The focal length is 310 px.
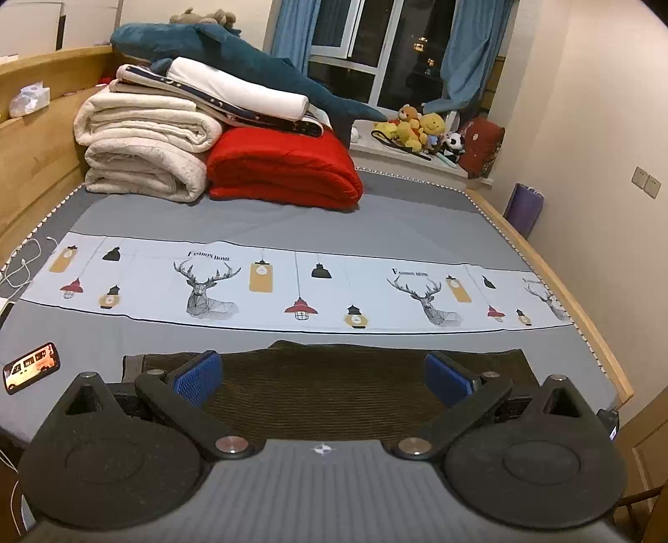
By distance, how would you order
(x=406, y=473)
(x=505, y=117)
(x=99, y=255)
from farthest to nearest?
(x=505, y=117), (x=99, y=255), (x=406, y=473)

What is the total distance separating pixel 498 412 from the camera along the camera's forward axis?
84mm

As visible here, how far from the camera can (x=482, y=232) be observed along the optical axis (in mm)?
1391

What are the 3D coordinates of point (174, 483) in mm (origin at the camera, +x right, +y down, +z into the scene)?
(-30, 40, 46)

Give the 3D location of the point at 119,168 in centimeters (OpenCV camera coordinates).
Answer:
(-79.1, -42.9, 94.4)

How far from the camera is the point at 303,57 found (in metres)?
1.710

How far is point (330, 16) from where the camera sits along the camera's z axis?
4.837 ft

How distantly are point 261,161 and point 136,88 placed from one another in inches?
23.20

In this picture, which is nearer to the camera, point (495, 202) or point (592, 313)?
point (592, 313)

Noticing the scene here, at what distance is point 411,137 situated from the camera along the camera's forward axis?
5.687ft

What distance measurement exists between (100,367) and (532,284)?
1476 mm

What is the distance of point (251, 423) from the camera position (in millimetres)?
493

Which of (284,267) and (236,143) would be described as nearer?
(284,267)

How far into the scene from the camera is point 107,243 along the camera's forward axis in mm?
787

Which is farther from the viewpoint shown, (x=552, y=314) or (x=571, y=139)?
(x=571, y=139)

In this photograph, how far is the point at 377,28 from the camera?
1.806 meters

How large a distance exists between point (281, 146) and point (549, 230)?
5.178ft

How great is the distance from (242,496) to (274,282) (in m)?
0.787

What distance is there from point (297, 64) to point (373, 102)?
0.755 metres

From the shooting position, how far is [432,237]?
121.5 cm

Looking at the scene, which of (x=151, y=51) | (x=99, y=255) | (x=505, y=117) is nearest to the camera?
(x=99, y=255)

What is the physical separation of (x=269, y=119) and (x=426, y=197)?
3.030 feet

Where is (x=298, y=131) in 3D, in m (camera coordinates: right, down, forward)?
(-0.106, -0.572, 1.103)
